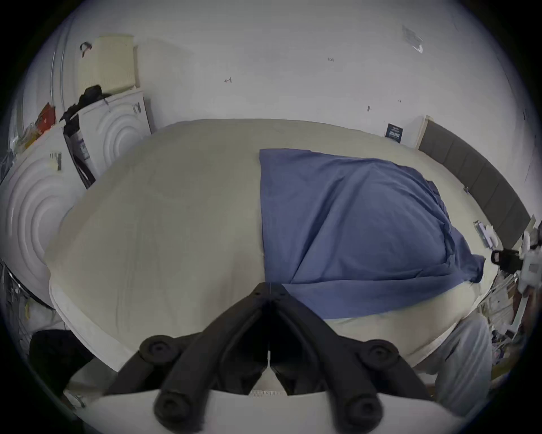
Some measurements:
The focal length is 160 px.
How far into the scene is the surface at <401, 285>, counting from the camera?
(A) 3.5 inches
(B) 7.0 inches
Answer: B
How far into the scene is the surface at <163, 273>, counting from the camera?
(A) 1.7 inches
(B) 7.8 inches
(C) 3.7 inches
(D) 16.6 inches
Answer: B
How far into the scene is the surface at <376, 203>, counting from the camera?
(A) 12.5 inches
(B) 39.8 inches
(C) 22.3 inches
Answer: A
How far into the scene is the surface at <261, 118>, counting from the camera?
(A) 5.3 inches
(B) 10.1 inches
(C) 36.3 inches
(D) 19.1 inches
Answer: C
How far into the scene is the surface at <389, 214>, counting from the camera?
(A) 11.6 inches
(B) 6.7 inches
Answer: A
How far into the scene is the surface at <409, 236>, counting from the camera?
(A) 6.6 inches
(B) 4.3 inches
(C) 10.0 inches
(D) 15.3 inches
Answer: C
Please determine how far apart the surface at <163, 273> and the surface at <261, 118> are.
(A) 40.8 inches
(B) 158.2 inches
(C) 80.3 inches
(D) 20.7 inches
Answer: A
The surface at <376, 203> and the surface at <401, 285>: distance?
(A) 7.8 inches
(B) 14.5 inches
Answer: A
